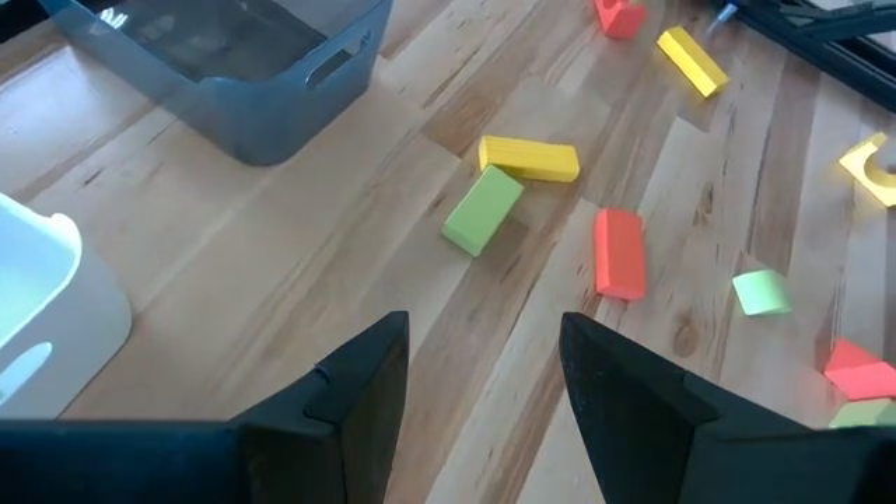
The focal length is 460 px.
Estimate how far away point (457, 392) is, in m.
0.256
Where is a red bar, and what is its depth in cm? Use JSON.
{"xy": [616, 252], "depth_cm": 30.7}
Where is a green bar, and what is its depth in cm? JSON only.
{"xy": [483, 209], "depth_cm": 29.6}
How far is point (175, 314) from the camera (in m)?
0.237
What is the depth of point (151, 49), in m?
0.299
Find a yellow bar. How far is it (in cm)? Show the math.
Pixel: (528, 157)
Endpoints: (477, 153), (580, 165)
Size in pixels = √((580 - 477)² + (165 - 153)²) = 104 px
True size ≈ 7.6 cm
Depth = focal length · true size / size in pixels = 460 · 7.6 / 104 = 33.6 cm
